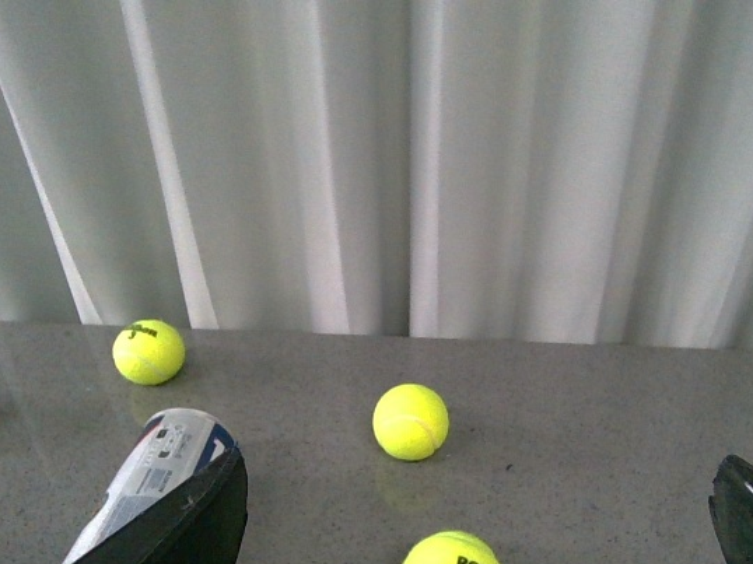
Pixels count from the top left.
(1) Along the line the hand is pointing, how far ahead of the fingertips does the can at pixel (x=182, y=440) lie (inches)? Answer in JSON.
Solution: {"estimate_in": 9.8}
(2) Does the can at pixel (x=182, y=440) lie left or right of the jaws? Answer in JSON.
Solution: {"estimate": "left"}
